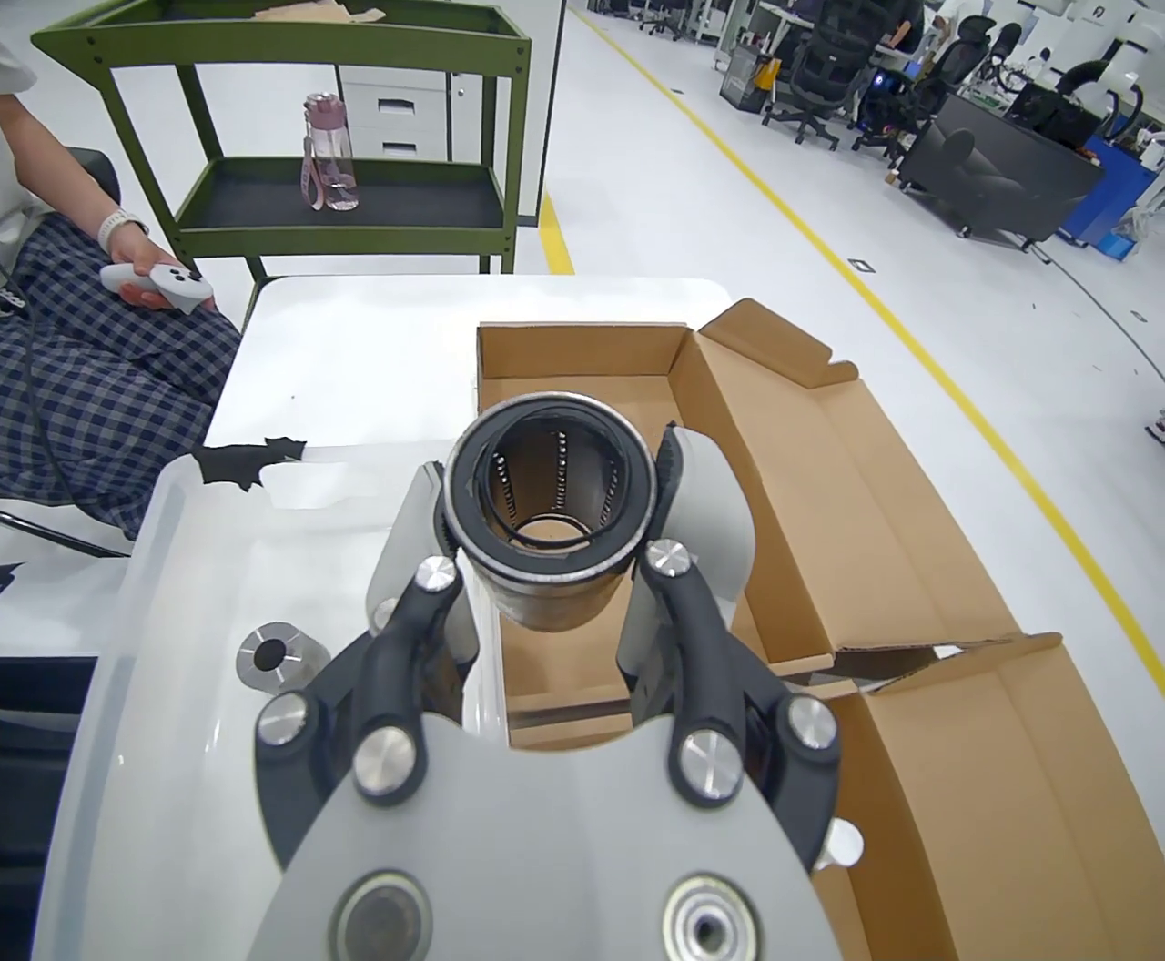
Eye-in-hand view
The black tape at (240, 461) should sit in the middle of the final image. Adding canvas is not allowed, only trimming: which side, left or right?
A) left
B) right
=> B) right
Suppose a cable pulls the black tape and the bottle at (325, 115) toward the lens at the same speed. Does the bottle at (325, 115) arrive first?
A) yes
B) no
=> B) no
If you convert top-origin pixel y to y-up coordinates using y' = height - y, which has the smaller y', the black tape or the bottle at (325, 115)?
A) the black tape
B) the bottle
=> A) the black tape
Which side edge, left or right, would the bottle at (325, 115) leave the frame through if it took the longest horizontal path out?
A) left
B) right
=> B) right
Suppose the black tape gets nudged to the right in the picture; would it end up more centred?
A) yes
B) no
=> A) yes
